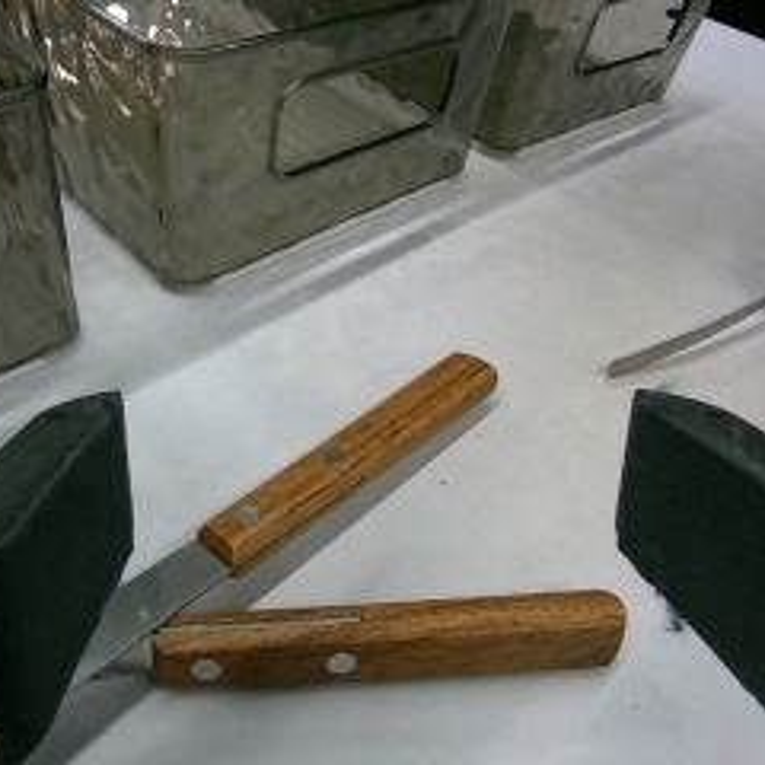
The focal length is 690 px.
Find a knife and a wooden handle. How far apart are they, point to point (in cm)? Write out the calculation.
Knife: pixel (291, 502), depth ≈ 15.7 cm
Wooden handle: pixel (517, 632), depth ≈ 14.1 cm
Offset in the image plane ≈ 5.3 cm
Depth offset = 15.7 - 14.1 = 1.6 cm
Total distance = √(offset in the image plane² + depth offset²) = √(5.3² + 1.6²) = 5.5 cm
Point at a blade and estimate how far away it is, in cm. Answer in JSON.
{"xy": [145, 600], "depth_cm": 13.9}
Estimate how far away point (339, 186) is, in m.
0.24
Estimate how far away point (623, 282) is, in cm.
25.6
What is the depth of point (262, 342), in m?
0.21
